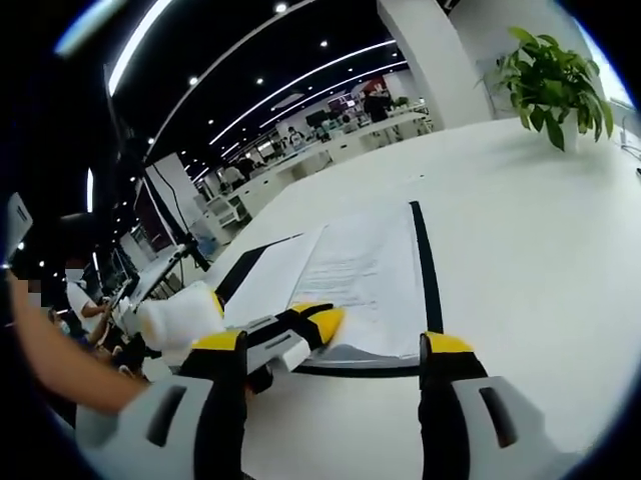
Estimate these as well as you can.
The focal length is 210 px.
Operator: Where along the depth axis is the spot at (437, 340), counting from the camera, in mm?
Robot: 122 mm, roughly.
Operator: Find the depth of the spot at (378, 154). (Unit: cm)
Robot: Estimated at 86.8 cm.
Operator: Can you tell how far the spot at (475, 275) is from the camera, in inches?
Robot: About 7.6 in.
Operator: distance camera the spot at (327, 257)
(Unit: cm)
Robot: I'd say 34.5 cm.
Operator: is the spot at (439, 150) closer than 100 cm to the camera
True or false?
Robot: True
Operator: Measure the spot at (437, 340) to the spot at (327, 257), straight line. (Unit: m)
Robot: About 0.241 m, straight-line.
